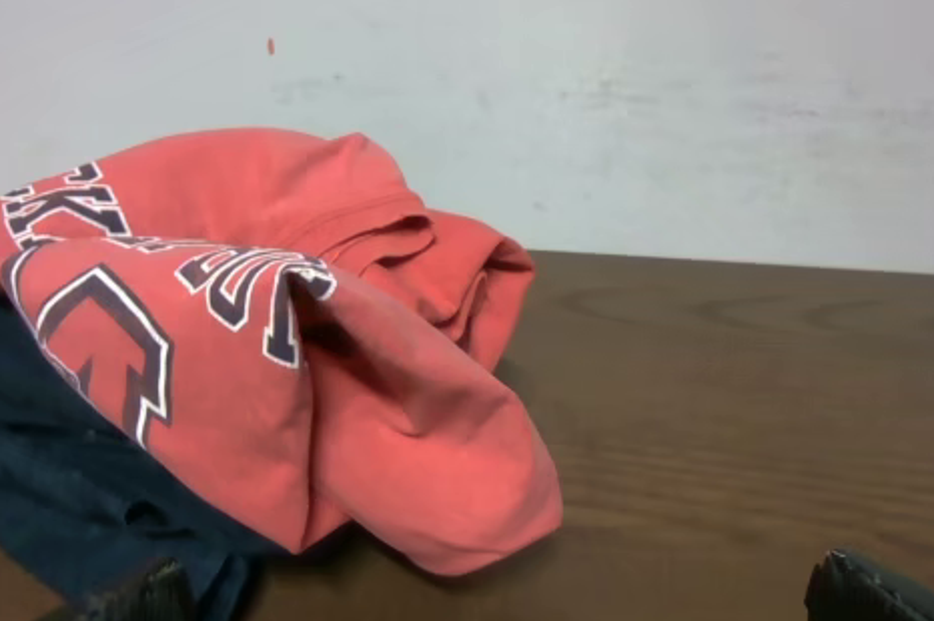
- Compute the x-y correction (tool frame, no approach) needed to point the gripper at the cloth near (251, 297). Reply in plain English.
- 2.9 inches to the left and 0.1 inches up.
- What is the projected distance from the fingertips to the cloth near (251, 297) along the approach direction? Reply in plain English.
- 4.3 inches more.
